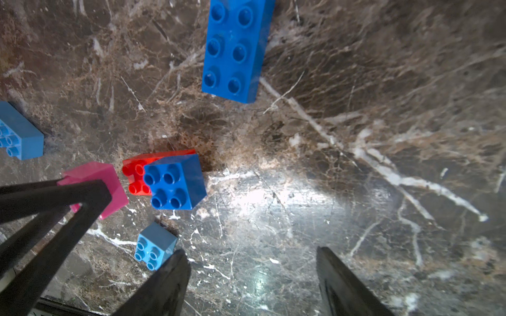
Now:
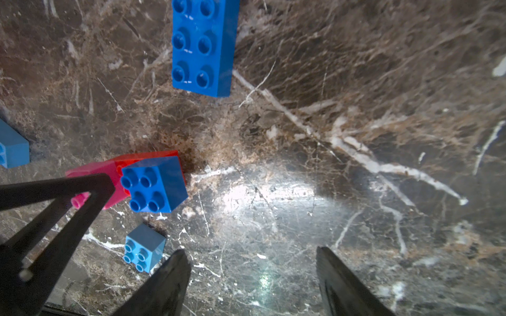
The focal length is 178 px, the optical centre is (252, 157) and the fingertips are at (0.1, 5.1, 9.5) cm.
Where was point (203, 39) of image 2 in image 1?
[239, 47]
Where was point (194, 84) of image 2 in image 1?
[225, 90]
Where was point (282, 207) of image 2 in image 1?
[299, 214]
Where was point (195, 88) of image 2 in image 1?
[225, 93]
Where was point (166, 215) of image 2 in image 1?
[180, 215]
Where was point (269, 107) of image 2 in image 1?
[293, 115]
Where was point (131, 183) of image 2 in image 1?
[153, 180]
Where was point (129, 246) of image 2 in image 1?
[141, 243]
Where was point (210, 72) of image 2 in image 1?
[242, 79]
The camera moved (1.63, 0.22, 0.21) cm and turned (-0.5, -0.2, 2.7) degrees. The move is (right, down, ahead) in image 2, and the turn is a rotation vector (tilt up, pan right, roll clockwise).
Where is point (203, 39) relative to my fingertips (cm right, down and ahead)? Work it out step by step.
In image 1: (239, 47)
Lens distortion: small
With the camera's turn undone = (239, 47) rotated by (0.5, 0.2, -2.7) degrees = (234, 46)
Parallax in x = 234 − 203 = 31 px
Pixels from centre = 234 − 252 = -18 px
Depth = (focal length × move right − pixels from centre × move ahead) ÷ parallax = (178 × 1.63 − (-18) × 0.21) ÷ 31 = (290.14 − (-3.78)) ÷ 31 = 293.92 ÷ 31 = 9.5 cm
Right of the camera ≈ -2.6 cm
Down from the camera ≈ -5.9 cm
Offset = (right, down, depth) − fingertips = (-2.6, -5.9, 9.5) − (0.1, 5.1, 9.5) = (-2.7, -11.0, 0.0) cm
Is that point where the fingertips would close? no
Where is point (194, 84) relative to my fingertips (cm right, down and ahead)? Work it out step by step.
In image 1: (225, 90)
Lens distortion: small
With the camera's turn undone = (225, 90) rotated by (0.5, 0.2, -2.7) degrees = (222, 90)
Parallax in x = 222 − 194 = 28 px
Pixels from centre = 222 − 252 = -30 px
Depth = (focal length × move right − pixels from centre × move ahead) ÷ parallax = (178 × 1.63 − (-30) × 0.21) ÷ 28 = (290.14 − (-6.3)) ÷ 28 = 296.44 ÷ 28 = 10.6 cm
Right of the camera ≈ -3.4 cm
Down from the camera ≈ -4.1 cm
Offset = (right, down, depth) − fingertips = (-3.4, -4.1, 10.6) − (0.1, 5.1, 9.5) = (-3.5, -9.2, 1.1) cm
Is that point where the fingertips would close? no
